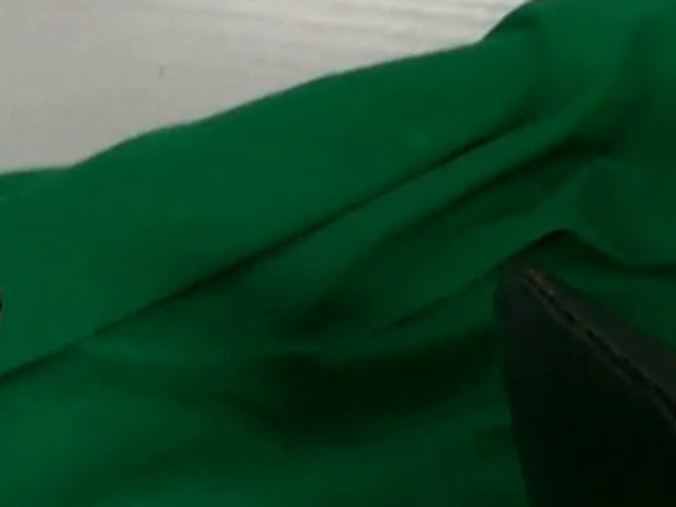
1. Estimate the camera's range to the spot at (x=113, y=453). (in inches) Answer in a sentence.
The estimated depth of the spot at (x=113, y=453) from the camera is 9.4 inches.
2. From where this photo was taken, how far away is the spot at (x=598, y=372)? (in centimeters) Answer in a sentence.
In camera coordinates, the spot at (x=598, y=372) has a depth of 10.8 centimeters.
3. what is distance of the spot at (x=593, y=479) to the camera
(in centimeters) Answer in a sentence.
From the viewpoint of this photo, the spot at (x=593, y=479) is 11.0 centimeters away.
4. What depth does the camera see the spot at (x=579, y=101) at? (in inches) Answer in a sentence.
Seen from the camera, the spot at (x=579, y=101) lies at a depth of 7.6 inches.
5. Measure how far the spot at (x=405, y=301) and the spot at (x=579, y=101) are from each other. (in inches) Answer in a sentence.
The spot at (x=405, y=301) and the spot at (x=579, y=101) sit about 2.3 inches from each other.
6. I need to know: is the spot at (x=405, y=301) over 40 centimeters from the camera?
No
